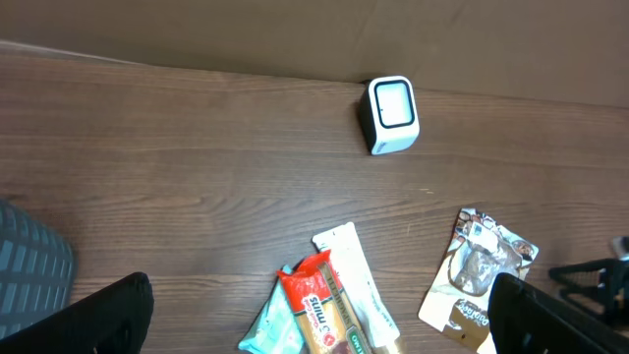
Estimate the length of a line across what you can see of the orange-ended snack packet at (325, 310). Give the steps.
Actual size ≈ 8.0 cm
Opposite edges: (297, 322), (348, 301)
Apparent size = √((348 − 297)² + (322 − 301)²) = 55 px
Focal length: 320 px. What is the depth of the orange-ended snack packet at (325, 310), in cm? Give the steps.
Distance from the camera = focal length × actual size / apparent size = 320 × 8.0 / 55 = 46.5 cm
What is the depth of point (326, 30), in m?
0.543
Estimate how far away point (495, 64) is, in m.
0.637
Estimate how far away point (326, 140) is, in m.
0.611
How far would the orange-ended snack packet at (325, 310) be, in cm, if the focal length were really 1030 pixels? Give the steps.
Distance from the camera = focal length × actual size / apparent size = 1030 × 8.0 / 55 = 149.8 cm
